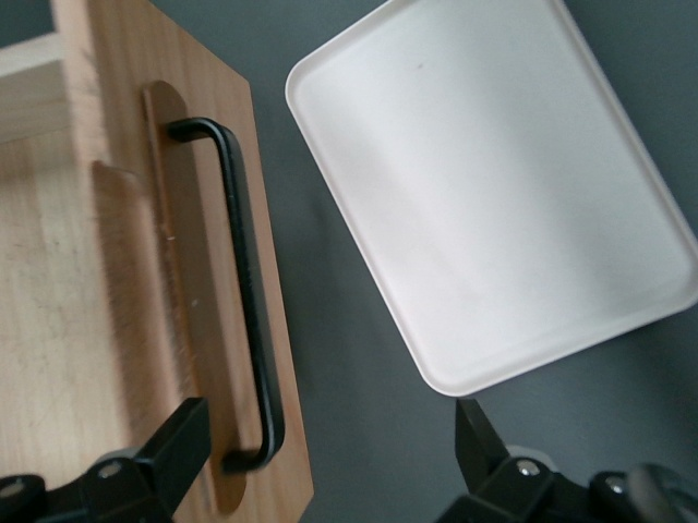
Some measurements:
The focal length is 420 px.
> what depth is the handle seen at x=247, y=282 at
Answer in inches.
7.3 inches
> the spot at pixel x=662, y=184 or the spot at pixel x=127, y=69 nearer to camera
the spot at pixel x=127, y=69
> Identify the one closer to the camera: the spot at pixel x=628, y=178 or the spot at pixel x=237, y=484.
the spot at pixel x=237, y=484
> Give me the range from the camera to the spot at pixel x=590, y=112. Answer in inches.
15.1 inches
